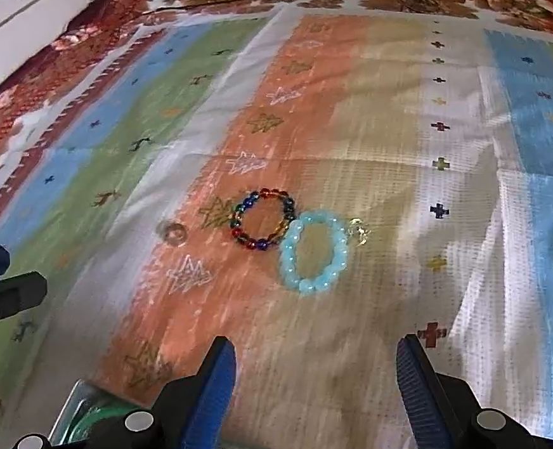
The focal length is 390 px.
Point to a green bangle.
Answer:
(96, 416)

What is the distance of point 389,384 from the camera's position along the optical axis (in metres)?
0.218

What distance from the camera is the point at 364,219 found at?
12.32 inches

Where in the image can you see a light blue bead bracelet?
[314,252]

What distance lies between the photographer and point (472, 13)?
586mm

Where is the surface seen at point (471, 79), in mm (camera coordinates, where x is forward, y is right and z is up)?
(430, 243, 191)

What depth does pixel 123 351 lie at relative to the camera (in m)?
0.269

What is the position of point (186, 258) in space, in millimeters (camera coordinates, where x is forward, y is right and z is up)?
(321, -76, -28)

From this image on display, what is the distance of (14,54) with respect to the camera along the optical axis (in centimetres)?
81.3

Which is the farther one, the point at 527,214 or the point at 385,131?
the point at 385,131

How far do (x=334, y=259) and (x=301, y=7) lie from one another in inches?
23.46

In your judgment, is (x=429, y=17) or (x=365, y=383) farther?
(x=429, y=17)

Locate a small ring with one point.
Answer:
(173, 232)

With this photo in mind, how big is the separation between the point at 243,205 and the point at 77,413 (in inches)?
8.84

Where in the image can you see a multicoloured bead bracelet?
[262,219]

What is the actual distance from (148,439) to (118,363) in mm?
224

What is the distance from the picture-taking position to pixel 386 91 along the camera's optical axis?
43.4 cm

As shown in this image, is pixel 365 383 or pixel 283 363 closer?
pixel 365 383

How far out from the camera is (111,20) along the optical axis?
2.850ft

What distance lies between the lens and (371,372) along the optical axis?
0.227m

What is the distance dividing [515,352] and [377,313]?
100 millimetres
